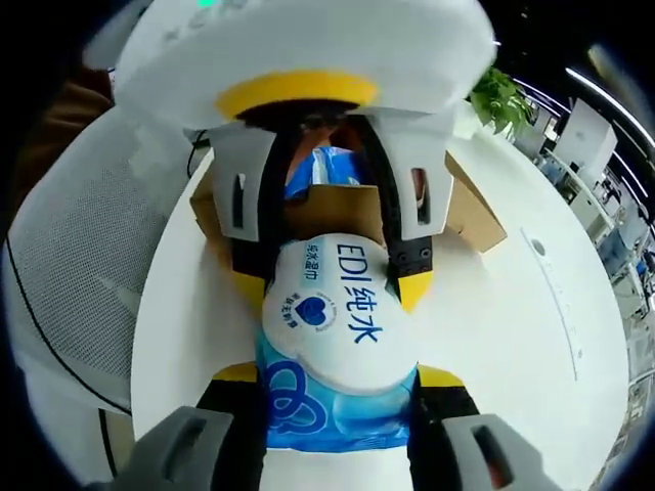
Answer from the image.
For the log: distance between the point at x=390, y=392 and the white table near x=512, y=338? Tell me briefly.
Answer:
Around 20.4 cm.
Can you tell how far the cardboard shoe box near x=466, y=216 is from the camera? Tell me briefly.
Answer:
Looks like 15.9 cm.
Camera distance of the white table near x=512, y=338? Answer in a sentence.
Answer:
It's about 17.4 cm away.
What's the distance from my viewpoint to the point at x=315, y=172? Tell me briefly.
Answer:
Roughly 19.6 cm from the viewpoint.
